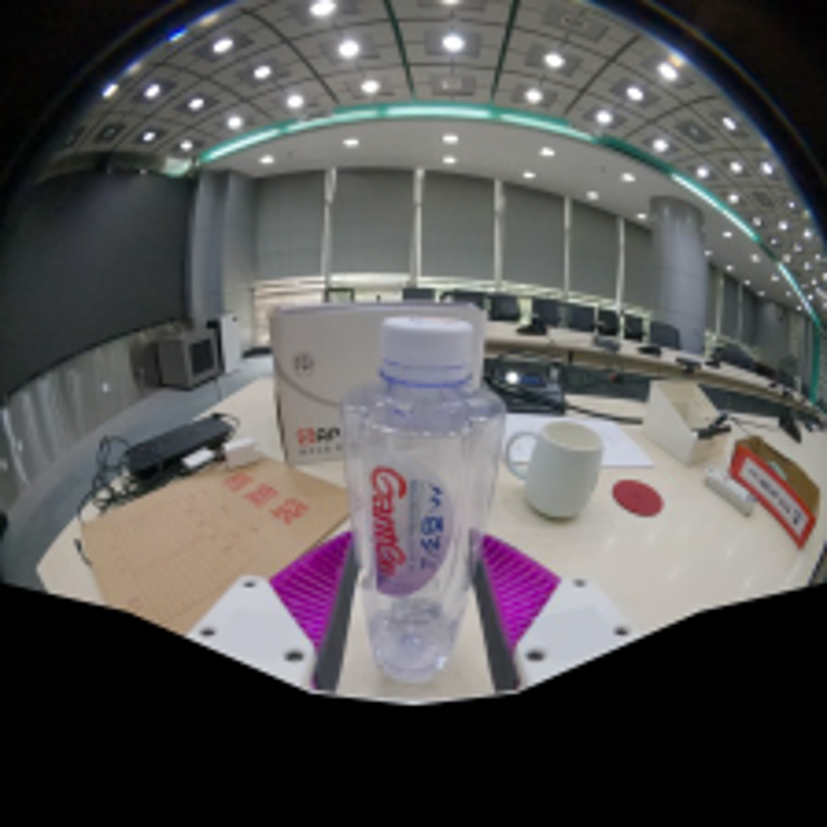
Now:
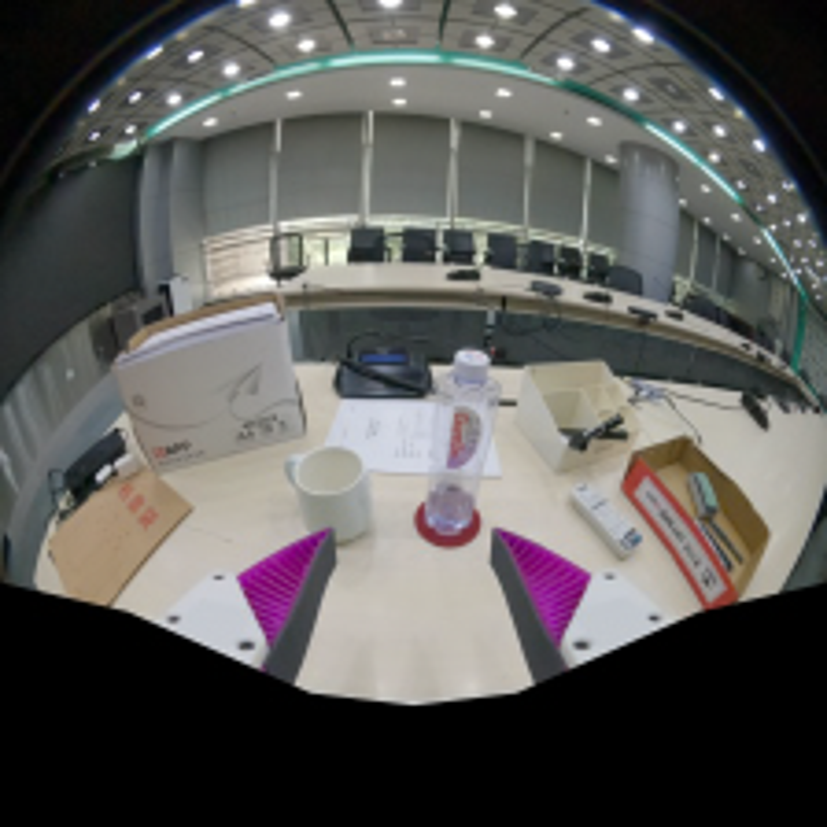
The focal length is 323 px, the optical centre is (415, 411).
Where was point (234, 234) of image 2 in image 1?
[285, 282]
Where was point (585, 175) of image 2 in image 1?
[618, 235]
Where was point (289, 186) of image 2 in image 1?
[342, 239]
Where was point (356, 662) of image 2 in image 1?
[629, 619]
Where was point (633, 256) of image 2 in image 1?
[667, 313]
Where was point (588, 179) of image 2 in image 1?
[622, 239]
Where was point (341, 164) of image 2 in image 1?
[393, 221]
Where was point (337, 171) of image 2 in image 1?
[389, 229]
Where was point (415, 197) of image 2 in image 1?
[463, 259]
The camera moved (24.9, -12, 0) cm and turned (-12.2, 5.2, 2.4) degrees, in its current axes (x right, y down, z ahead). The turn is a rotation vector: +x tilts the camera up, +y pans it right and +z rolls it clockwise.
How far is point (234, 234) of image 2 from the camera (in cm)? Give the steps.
In image 1: (285, 282)
Lens distortion: too large to triangulate
Depth by eye ≈ 386.5 cm
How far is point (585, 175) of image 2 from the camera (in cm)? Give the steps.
In image 1: (618, 235)
Lens distortion: too large to triangulate
Depth by eye ≈ 409.9 cm
